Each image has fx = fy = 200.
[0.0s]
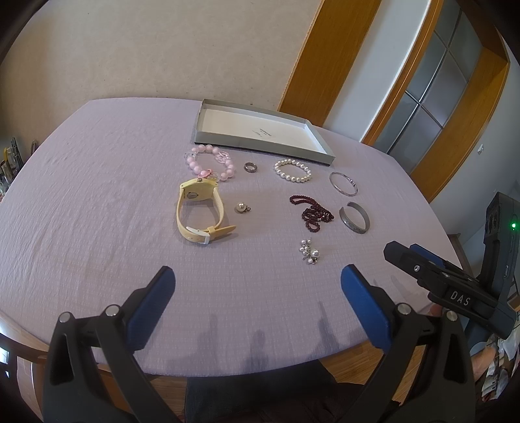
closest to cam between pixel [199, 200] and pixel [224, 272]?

Pixel [224, 272] is the nearer one.

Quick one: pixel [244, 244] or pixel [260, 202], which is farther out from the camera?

My answer is pixel [260, 202].

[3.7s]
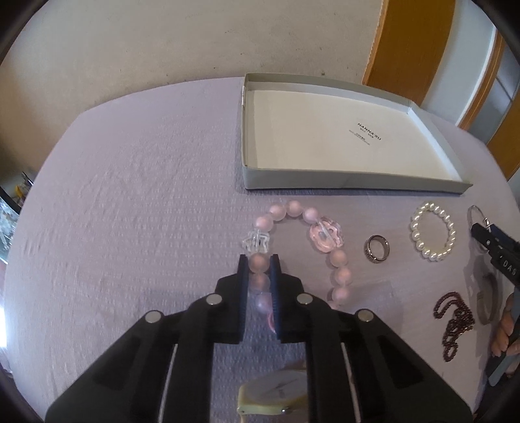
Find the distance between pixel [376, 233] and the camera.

Estimated at 0.144 m.

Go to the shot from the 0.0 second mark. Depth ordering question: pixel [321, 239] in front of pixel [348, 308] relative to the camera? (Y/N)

N

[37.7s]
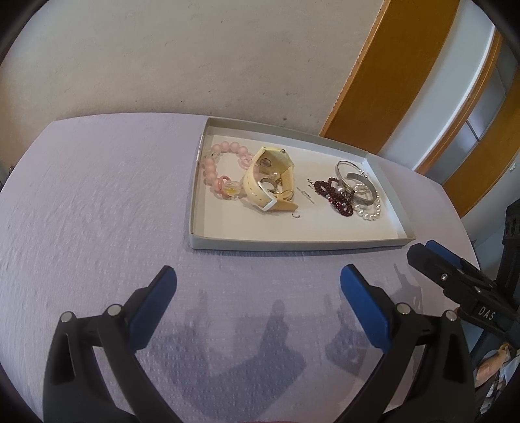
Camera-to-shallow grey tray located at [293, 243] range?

It's about 0.177 m away.

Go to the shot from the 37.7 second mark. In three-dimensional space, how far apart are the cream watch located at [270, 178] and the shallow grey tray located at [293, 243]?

About 0.098 m.

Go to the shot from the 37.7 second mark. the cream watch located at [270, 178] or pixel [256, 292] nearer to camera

Looks like pixel [256, 292].

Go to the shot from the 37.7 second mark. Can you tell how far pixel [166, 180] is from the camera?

Somewhere near 0.209 m.

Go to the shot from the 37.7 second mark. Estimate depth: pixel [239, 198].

0.219 m from the camera.

